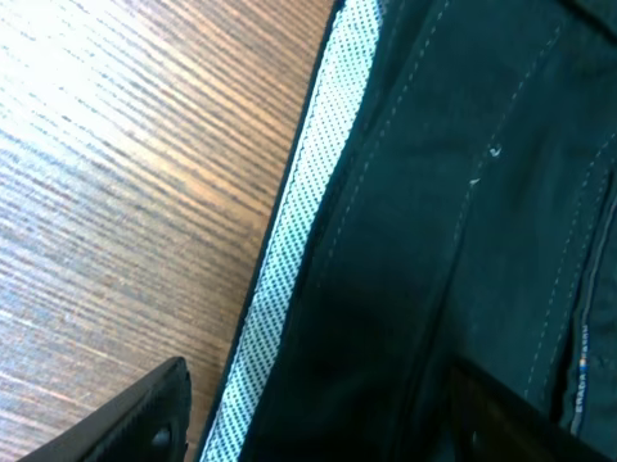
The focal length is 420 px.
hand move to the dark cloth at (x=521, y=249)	right by 2.6 inches, up by 0.2 inches and forward by 2.0 inches
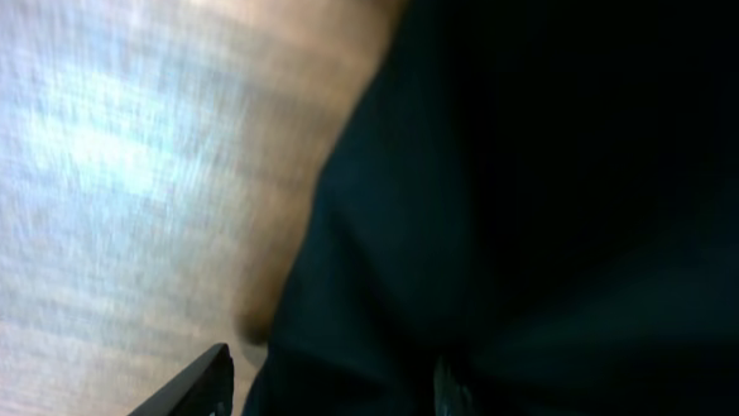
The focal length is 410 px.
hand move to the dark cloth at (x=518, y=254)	right by 1.4 inches, up by 1.3 inches and back by 0.2 inches
